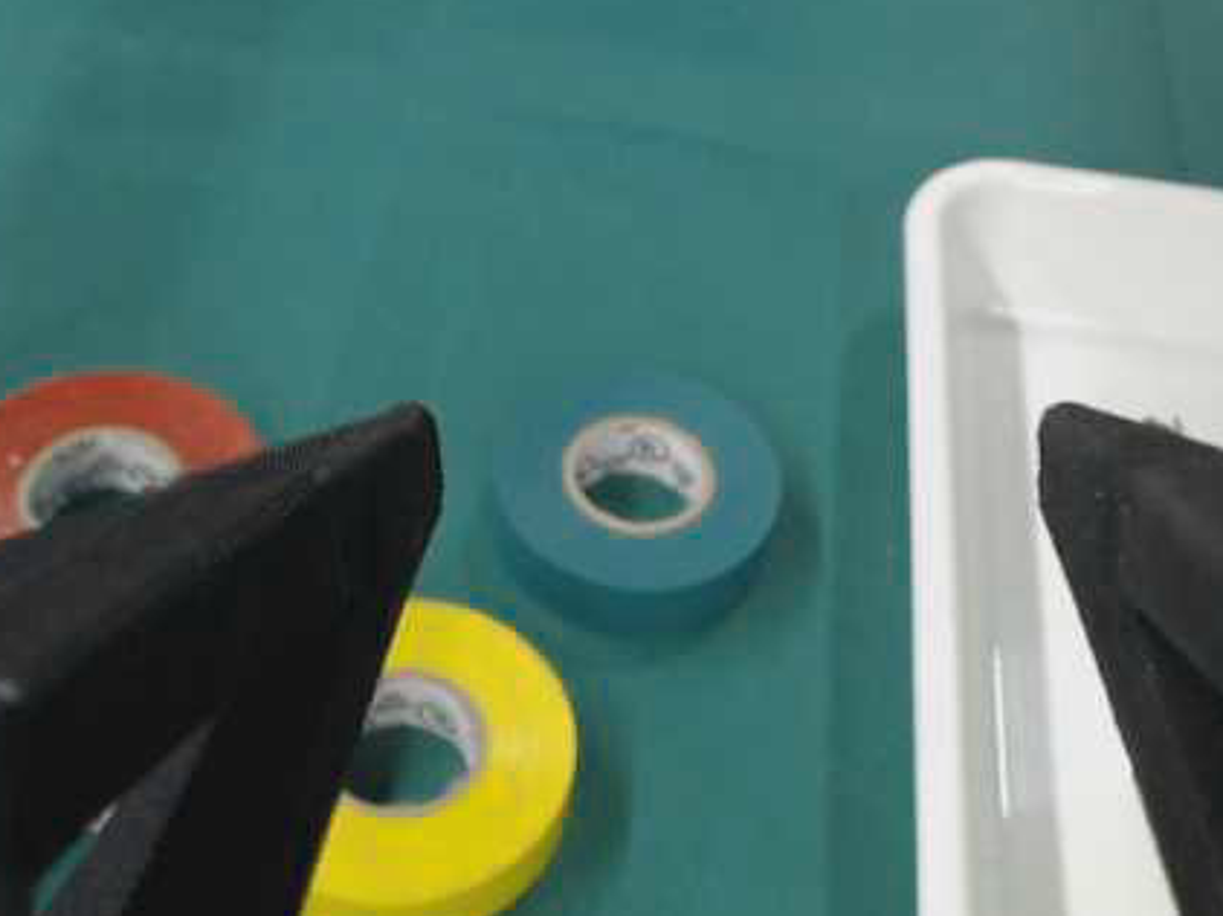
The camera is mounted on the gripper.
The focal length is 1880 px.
* **the teal roll located at [636, 485] span across:** 7.0 centimetres
* **direct distance the teal roll located at [636, 485]–the yellow tape located at [410, 873]:** 12.8 centimetres
* **the teal roll located at [636, 485] compared to the yellow tape, nearer:** the yellow tape
